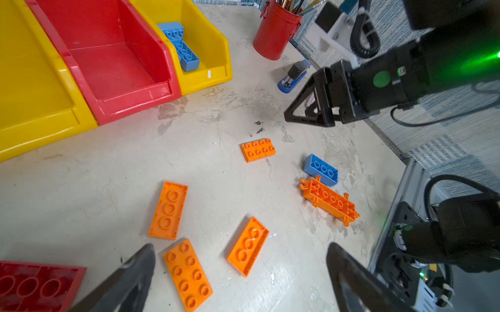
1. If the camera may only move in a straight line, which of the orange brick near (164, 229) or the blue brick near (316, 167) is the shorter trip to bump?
The orange brick.
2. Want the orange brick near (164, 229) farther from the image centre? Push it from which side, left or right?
Right.
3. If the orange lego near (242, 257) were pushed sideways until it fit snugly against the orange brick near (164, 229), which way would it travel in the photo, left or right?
Left.
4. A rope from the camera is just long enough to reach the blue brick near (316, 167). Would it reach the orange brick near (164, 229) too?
Yes.
